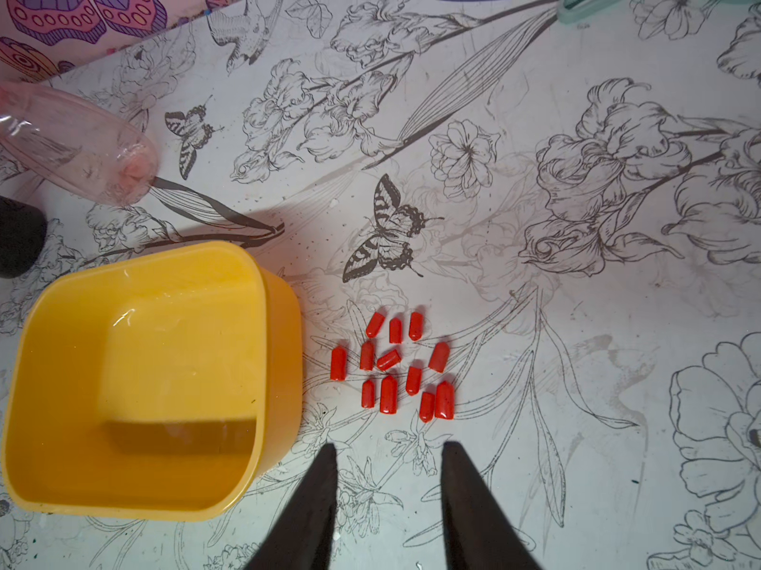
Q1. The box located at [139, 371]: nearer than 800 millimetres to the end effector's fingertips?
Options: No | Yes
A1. Yes

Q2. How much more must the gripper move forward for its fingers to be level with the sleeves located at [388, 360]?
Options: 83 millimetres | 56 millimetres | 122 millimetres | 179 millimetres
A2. 122 millimetres

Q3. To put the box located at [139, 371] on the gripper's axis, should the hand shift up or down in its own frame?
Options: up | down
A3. down

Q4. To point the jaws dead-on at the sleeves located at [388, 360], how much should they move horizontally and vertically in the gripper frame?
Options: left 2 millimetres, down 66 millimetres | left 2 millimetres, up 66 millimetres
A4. left 2 millimetres, down 66 millimetres

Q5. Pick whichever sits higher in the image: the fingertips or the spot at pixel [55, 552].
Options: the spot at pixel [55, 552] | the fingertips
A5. the fingertips

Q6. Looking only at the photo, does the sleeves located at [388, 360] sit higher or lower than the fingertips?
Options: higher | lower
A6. higher

